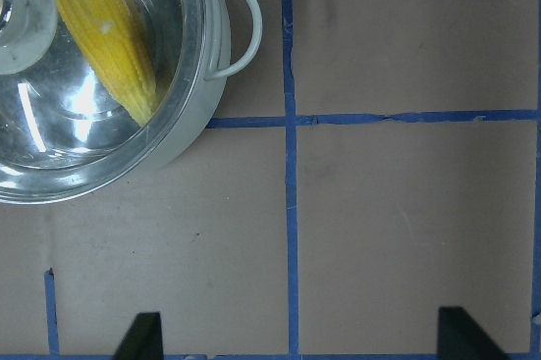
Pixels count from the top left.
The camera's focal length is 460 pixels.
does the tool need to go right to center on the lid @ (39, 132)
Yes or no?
No
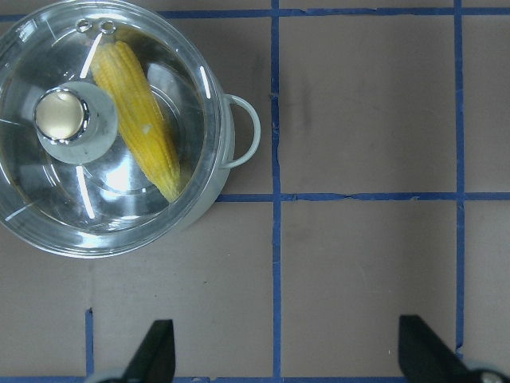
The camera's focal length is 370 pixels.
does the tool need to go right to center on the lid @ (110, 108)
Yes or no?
No
